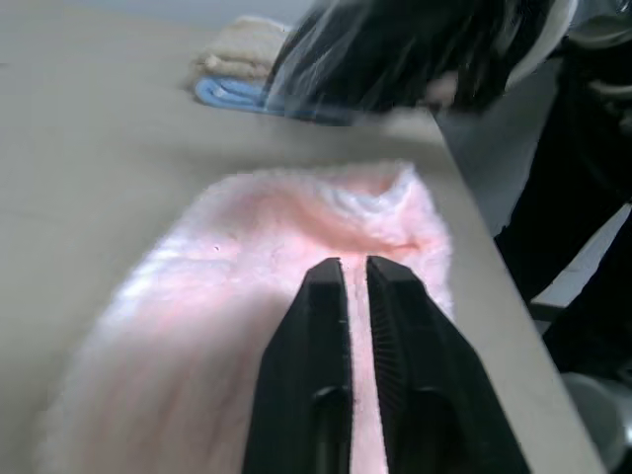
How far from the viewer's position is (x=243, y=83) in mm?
375

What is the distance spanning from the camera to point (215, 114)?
0.363 m

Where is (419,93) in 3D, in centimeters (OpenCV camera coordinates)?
(3.5, -5.0, 13.2)

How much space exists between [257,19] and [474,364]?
18.78 inches

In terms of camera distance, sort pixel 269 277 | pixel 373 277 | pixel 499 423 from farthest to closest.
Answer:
pixel 269 277 → pixel 373 277 → pixel 499 423

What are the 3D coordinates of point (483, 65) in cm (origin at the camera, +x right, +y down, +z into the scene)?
(5.6, -5.8, 12.9)

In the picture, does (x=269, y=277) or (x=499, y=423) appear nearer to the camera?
(x=499, y=423)

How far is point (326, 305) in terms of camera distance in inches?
2.92

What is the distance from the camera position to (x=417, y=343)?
66mm

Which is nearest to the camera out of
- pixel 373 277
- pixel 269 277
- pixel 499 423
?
pixel 499 423

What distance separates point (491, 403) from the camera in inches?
2.38

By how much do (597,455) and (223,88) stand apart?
38.1 centimetres

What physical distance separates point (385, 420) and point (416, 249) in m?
0.092

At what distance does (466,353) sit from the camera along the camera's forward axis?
6.6 centimetres

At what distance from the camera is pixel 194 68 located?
1.217 feet

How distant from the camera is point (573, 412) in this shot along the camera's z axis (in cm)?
17.3

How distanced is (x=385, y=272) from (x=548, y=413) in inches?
5.58

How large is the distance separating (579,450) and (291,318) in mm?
160

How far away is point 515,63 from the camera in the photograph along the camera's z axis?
0.131 meters

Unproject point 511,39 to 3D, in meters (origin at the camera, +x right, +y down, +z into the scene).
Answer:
(0.064, -0.066, 0.126)

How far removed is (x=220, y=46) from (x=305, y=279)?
0.348 metres

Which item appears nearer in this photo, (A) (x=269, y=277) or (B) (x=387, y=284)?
(B) (x=387, y=284)
